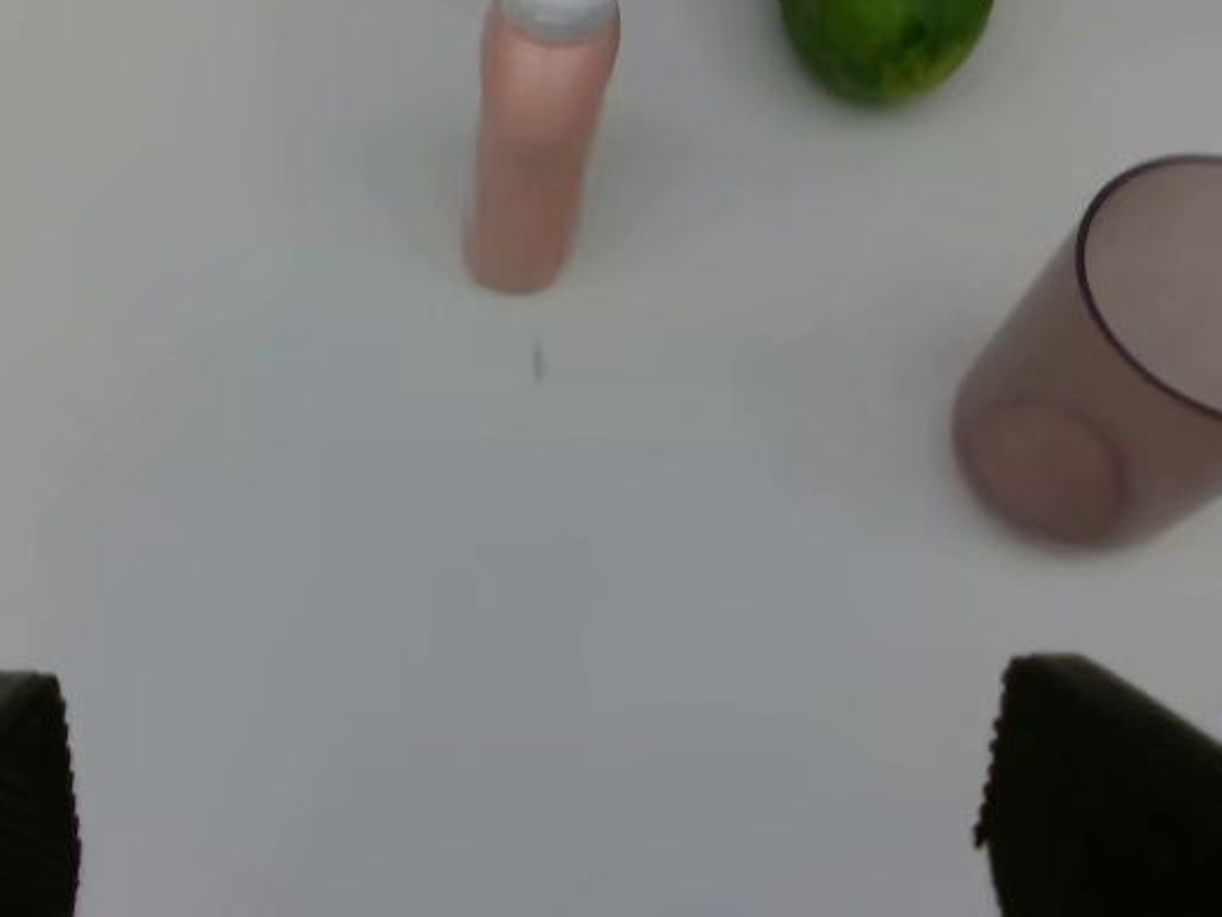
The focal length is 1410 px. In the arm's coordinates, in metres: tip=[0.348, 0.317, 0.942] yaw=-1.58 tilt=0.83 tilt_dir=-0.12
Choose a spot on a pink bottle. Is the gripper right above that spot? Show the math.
Pink bottle: at (551, 47)
Going straight down, the gripper lands at: (382, 897)
Gap right in the image ≈ 0.028 m
Gap up in the image ≈ 0.170 m
Image right, in the arm's axes = (cos(yaw), sin(yaw)) = (cos(-1.58), sin(-1.58)) = (-0.009, -1.000)
Image up, in the arm's axes = (-sin(yaw), cos(yaw)) = (1.000, -0.009)
Move = gap right × image right + gap up × image up = 0.028 × (-0.009, -1.000) + 0.170 × (1.000, -0.009) = (0.170, -0.030) m
Target = tip + move = (0.348, 0.317) + (0.170, -0.030) = (0.518, 0.287) m
Distance to move = √(0.170² + (-0.030)²) = 0.173 m
Lined up (within 0.02 m)? 0.173 ≥ 0.02, so no
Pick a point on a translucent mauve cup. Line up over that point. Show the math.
Translucent mauve cup: at (1090, 404)
Going straight down, the gripper lands at: (382, 897)
Gap right in the image ≈ 0.144 m
Gap up in the image ≈ 0.093 m
Image right, in the arm's axes = (cos(yaw), sin(yaw)) = (cos(-1.58), sin(-1.58)) = (-0.009, -1.000)
Image up, in the arm's axes = (-sin(yaw), cos(yaw)) = (1.000, -0.009)
Move = gap right × image right + gap up × image up = 0.144 × (-0.009, -1.000) + 0.093 × (1.000, -0.009) = (0.092, -0.145) m
Target = tip + move = (0.348, 0.317) + (0.092, -0.145) = (0.440, 0.172) m
Distance to move = √(0.092² + (-0.145)²) = 0.172 m
Lined up already (within 0.02 m)? 0.172 ≥ 0.02, so no
